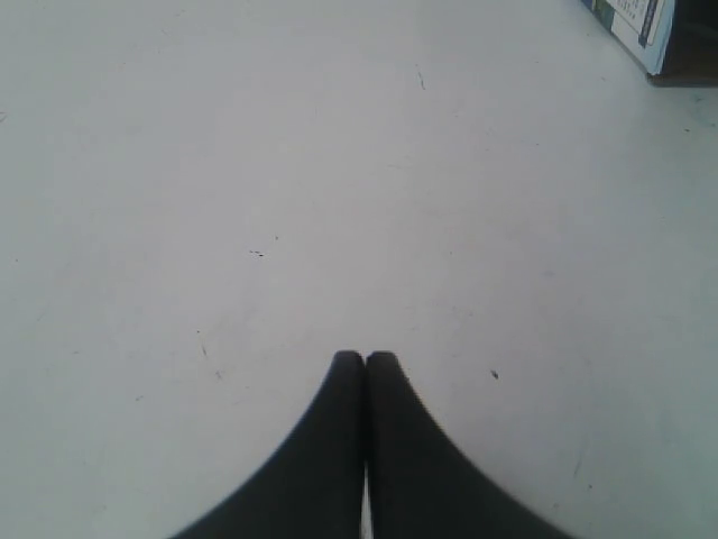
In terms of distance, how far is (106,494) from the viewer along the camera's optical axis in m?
0.223

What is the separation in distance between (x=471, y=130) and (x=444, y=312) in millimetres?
173

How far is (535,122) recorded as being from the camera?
40.8 cm

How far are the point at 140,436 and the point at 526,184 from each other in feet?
0.866

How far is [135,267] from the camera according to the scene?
312mm

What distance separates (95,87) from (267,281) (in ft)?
0.893

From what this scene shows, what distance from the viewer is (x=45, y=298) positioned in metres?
0.298

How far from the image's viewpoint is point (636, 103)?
1.390ft

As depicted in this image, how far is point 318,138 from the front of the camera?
0.401 meters

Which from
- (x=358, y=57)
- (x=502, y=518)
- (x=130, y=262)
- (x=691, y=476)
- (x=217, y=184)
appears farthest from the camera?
(x=358, y=57)

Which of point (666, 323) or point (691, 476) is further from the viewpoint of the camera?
point (666, 323)

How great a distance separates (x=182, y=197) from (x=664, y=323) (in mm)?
286

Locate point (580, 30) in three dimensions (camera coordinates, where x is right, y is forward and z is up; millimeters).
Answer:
(205, 513, 196)

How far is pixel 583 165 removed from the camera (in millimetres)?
371

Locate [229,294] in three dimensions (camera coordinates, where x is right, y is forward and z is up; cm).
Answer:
(-6.8, 29.6, -2.7)

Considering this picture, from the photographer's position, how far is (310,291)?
0.297 metres

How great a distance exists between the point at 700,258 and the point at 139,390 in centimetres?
30.1

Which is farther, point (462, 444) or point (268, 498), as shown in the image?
point (462, 444)

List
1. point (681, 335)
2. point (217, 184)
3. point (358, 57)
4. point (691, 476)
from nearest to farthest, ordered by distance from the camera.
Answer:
point (691, 476) → point (681, 335) → point (217, 184) → point (358, 57)

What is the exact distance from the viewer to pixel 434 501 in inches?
2.60

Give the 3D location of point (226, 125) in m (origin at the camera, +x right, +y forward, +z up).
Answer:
(-0.098, 0.416, 0.090)

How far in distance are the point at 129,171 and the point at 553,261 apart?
10.99 inches

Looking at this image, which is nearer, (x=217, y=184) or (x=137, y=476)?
(x=137, y=476)
